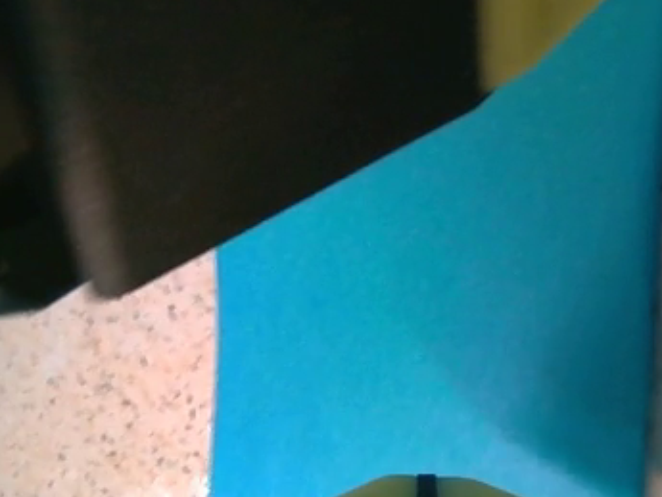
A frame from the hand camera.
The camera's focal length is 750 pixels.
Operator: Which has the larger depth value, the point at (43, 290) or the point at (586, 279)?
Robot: The point at (586, 279).
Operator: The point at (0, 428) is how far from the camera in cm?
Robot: 28.6 centimeters.
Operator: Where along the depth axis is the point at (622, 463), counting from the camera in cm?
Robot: 10.0 centimeters.
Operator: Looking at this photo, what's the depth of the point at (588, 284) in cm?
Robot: 9.8 centimeters.
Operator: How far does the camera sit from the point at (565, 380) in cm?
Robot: 10.4 centimeters.
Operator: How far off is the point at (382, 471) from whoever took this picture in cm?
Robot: 13.8 centimeters.
